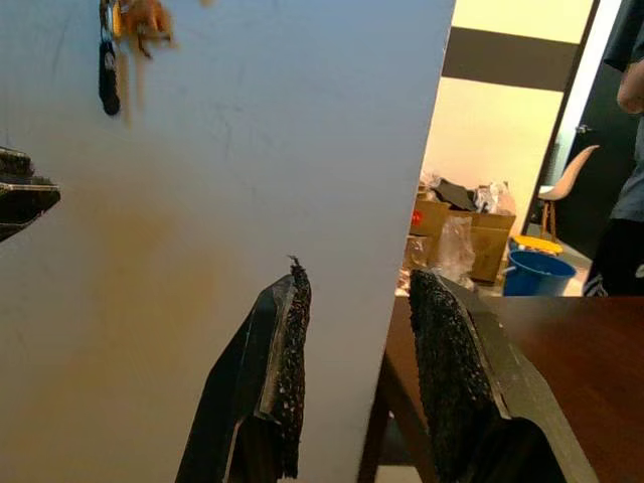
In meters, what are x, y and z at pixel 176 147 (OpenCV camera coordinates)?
(-0.100, -0.064, 0.282)

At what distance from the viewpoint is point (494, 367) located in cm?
7.4

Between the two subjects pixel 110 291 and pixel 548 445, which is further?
pixel 110 291

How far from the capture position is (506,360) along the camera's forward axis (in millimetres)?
77

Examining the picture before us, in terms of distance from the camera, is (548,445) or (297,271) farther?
(297,271)

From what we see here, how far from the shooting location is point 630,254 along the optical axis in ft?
2.86

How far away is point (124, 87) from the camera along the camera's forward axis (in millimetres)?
265

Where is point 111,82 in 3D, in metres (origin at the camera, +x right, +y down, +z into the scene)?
(-0.136, -0.103, 0.262)

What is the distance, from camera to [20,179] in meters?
0.13

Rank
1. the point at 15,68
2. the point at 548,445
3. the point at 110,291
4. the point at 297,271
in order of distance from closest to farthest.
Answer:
the point at 548,445 < the point at 297,271 < the point at 15,68 < the point at 110,291

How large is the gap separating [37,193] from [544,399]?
0.15 m

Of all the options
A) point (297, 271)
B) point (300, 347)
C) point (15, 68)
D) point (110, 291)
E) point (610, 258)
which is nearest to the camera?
point (300, 347)

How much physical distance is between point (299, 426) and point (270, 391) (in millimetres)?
17

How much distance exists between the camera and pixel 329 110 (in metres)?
0.28

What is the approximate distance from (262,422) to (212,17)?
0.855 feet

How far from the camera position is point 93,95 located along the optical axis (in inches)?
10.43

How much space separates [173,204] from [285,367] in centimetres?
24.9

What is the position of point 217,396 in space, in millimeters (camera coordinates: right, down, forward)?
(-19, 28, 74)

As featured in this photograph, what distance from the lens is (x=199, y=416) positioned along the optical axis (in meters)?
0.07

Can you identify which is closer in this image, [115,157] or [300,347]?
[300,347]

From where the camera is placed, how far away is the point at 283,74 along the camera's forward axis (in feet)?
0.89

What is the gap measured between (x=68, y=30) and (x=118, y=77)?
36 mm

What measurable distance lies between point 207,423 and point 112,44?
0.27 meters
